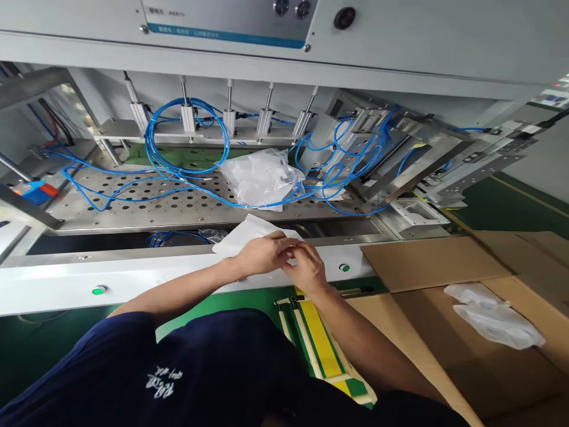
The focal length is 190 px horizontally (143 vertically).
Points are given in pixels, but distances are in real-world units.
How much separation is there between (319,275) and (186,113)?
2.456 ft

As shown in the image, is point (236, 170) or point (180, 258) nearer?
point (180, 258)

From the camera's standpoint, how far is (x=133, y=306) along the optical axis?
0.250 meters

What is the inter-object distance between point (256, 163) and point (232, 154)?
0.406m

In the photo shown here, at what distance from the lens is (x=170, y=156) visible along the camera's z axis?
2.390ft

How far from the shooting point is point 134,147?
67.6cm

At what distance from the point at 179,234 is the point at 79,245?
475mm

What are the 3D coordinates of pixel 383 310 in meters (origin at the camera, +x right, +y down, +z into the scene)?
(0.266, 0.359, 0.602)

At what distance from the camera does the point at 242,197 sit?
2.067ft

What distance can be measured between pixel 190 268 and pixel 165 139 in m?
0.936

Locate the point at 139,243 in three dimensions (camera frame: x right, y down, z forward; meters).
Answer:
(-0.711, 0.202, 0.789)

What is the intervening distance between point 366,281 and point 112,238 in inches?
63.42

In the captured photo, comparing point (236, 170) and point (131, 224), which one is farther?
point (236, 170)

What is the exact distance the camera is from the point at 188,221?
21.07 inches

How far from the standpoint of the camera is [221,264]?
33.2 cm

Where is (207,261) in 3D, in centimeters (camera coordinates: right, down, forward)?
(-20.0, 16.8, 46.0)

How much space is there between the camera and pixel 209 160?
78.7 cm

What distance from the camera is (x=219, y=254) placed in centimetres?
45.0

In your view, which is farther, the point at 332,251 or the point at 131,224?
the point at 332,251

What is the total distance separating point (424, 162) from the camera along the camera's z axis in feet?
1.937

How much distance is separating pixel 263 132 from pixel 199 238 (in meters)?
0.699
